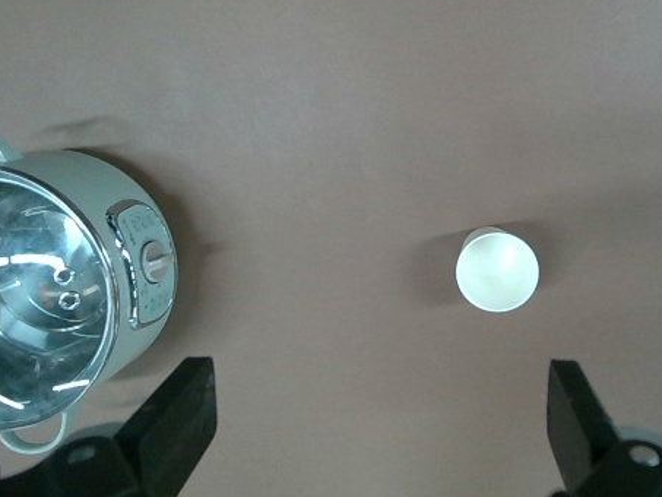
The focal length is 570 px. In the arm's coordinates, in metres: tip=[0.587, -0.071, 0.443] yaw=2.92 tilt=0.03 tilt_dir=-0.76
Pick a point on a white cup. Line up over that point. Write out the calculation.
White cup: at (497, 268)
Where the gripper would land: (418, 203)
Error right in the picture ≈ 0.078 m
Error up in the picture ≈ -0.058 m
Picture right, in the arm's axes = (cos(yaw), sin(yaw)) = (cos(2.92), sin(2.92)) = (-0.976, 0.220)
Picture up, in the arm's axes = (-sin(yaw), cos(yaw)) = (-0.220, -0.976)
Move = error right × picture right + error up × picture up = 0.078 × (-0.976, 0.220) + (-0.058) × (-0.220, -0.976) = (-0.063, 0.074) m
Target = tip + move = (0.587, -0.071) + (-0.063, 0.074) = (0.524, 0.003) m
Length of the move = √((-0.063)² + 0.074²) = 0.097 m
Lined up to begin with (within 0.02 m)? 0.097 ≥ 0.02, so no
